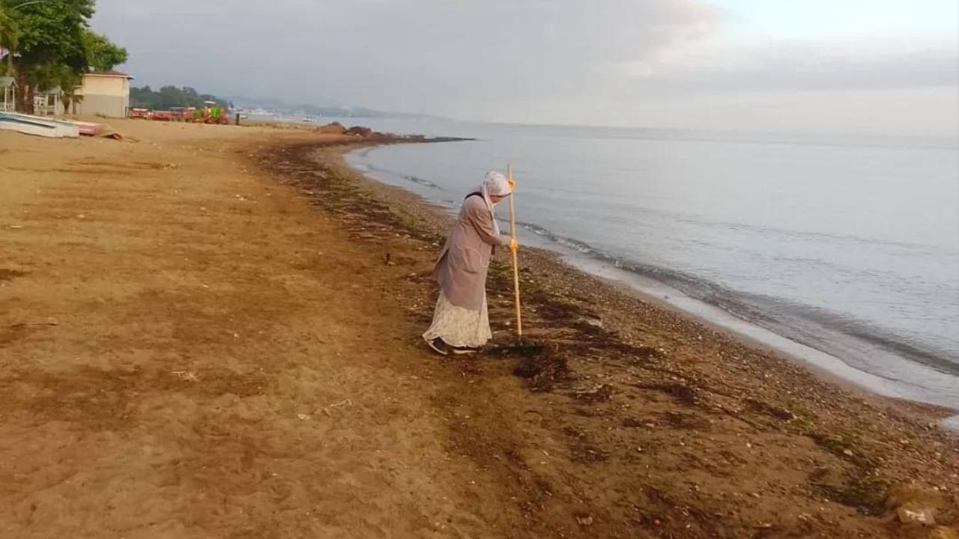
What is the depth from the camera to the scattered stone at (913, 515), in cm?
469.5
